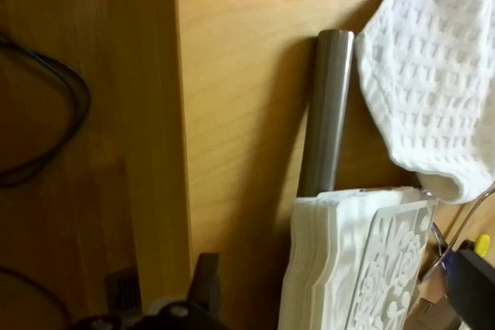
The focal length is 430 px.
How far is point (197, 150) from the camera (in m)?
0.22
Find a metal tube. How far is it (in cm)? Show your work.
Location: (333, 40)
Edge pixels: (308, 111), (344, 116)
Apparent size = sqrt((344 - 308)^2 + (116 - 111)^2) = 36 px
Real size: about 2.2 cm
Depth = focal length * real size / apparent size = 430 * 2.2 / 36 = 26.3 cm
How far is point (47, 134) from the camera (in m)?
0.85
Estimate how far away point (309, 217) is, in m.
0.22
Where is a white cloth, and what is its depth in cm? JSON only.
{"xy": [468, 68], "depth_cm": 35.9}
